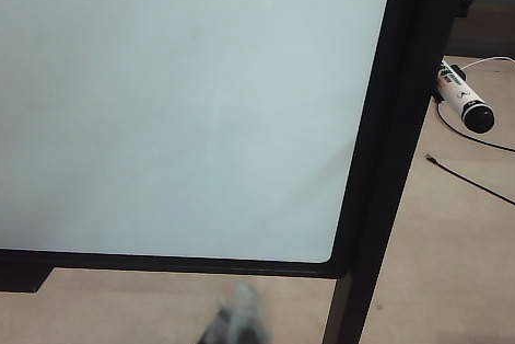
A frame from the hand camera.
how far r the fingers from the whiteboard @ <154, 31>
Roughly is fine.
My estimate: 22 centimetres.
